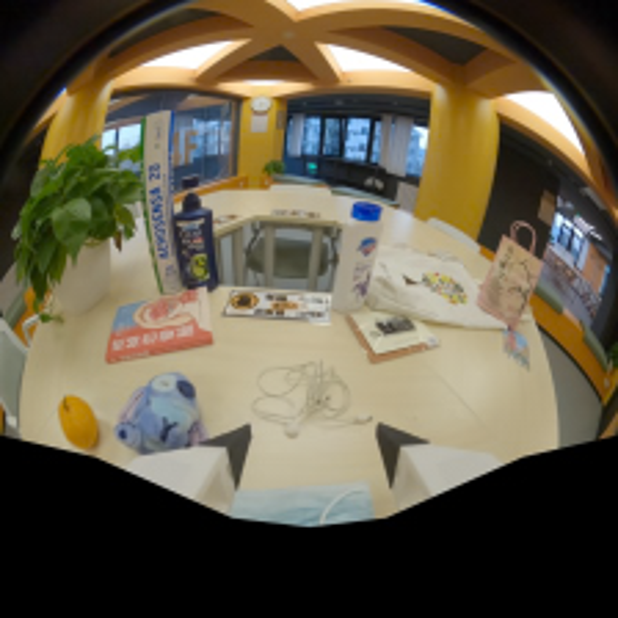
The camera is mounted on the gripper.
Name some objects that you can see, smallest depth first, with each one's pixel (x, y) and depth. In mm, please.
- blue plush toy: [161, 415], 191 mm
- white wired earphones: [321, 382], 326 mm
- white bottle: [360, 235], 365 mm
- red and white book: [166, 324], 368 mm
- dark blue bottle: [194, 224], 380 mm
- sticker sheet: [260, 304], 451 mm
- white tote bag: [409, 282], 567 mm
- sticker sheet: [219, 222], 839 mm
- green potted plant: [271, 166], 4291 mm

